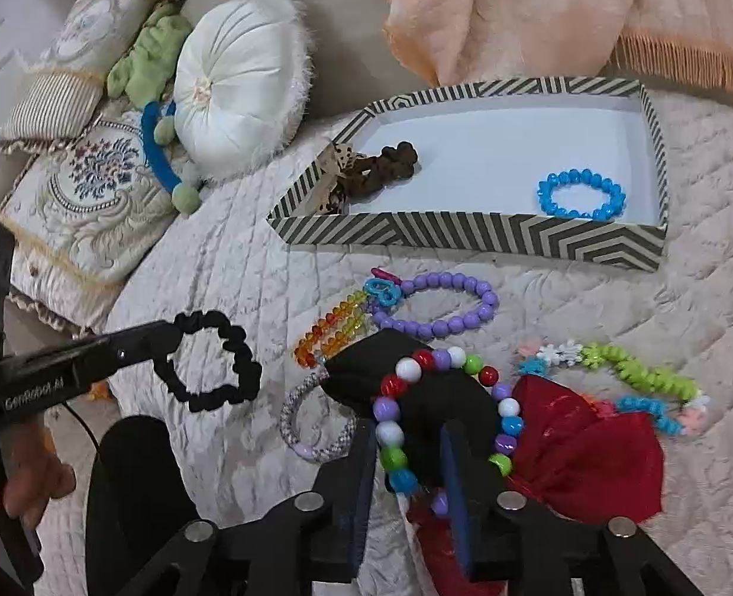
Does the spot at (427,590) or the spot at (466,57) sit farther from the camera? the spot at (466,57)
